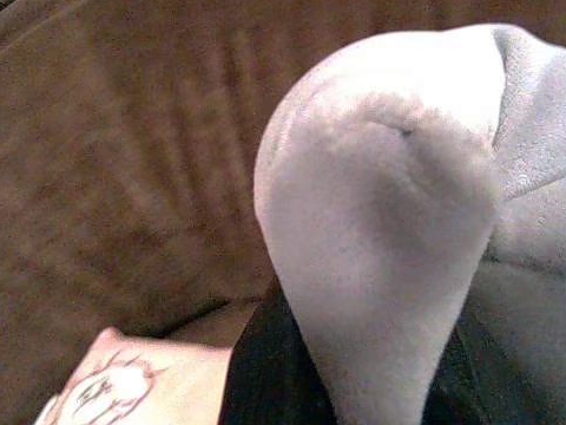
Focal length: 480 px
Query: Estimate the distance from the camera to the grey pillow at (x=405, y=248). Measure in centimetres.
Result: About 5.4 cm.
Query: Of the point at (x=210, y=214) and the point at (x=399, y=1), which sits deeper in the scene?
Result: The point at (x=210, y=214).
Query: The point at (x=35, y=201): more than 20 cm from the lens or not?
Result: Yes.
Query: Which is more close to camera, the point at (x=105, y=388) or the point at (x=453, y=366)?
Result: The point at (x=453, y=366).
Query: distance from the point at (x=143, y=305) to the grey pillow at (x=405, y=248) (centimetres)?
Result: About 48.4 cm.
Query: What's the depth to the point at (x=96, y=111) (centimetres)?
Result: About 43.8 cm.
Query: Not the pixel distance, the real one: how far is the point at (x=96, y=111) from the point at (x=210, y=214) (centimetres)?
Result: About 14.3 cm.
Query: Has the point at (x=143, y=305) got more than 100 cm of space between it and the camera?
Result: No.
